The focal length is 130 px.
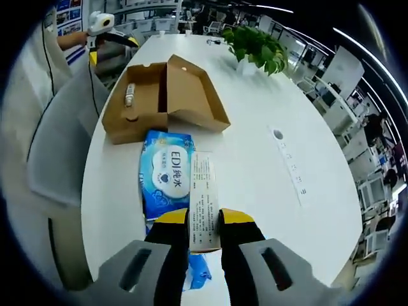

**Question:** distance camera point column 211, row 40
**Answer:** 90.3cm

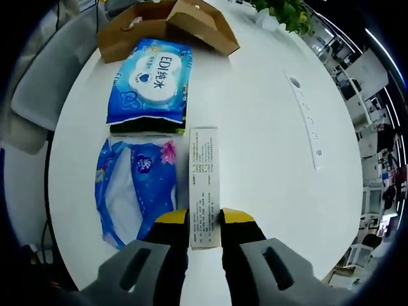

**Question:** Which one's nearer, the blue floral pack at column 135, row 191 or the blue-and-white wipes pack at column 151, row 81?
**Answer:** The blue floral pack

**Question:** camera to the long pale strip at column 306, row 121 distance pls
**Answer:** 25.5cm

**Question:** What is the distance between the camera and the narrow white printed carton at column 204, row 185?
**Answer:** 11.9cm

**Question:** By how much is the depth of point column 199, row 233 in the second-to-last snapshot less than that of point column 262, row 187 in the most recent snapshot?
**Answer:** 9.5cm

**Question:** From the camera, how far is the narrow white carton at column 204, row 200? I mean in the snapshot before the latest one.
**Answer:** 11.9cm

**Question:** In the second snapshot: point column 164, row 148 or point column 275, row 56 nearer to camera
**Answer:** Point column 164, row 148

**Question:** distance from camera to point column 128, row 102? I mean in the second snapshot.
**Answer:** 14.1cm

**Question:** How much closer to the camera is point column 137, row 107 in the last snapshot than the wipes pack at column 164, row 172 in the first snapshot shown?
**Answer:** 9.6cm

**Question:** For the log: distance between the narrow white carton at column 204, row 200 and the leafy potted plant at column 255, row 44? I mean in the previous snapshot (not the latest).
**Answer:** 67.0cm

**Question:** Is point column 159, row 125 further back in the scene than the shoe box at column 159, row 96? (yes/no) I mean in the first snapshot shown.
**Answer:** No

